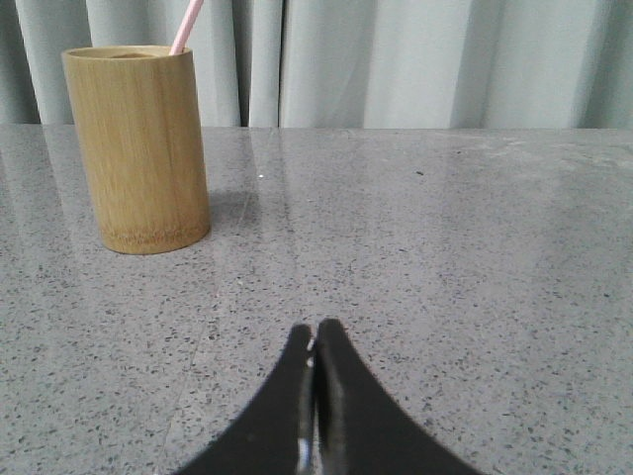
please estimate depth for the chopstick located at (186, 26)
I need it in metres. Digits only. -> 0.334
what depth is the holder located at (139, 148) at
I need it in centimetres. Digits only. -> 30.1
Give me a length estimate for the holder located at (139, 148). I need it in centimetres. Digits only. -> 14.3
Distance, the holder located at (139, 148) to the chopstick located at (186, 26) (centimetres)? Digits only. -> 9.6
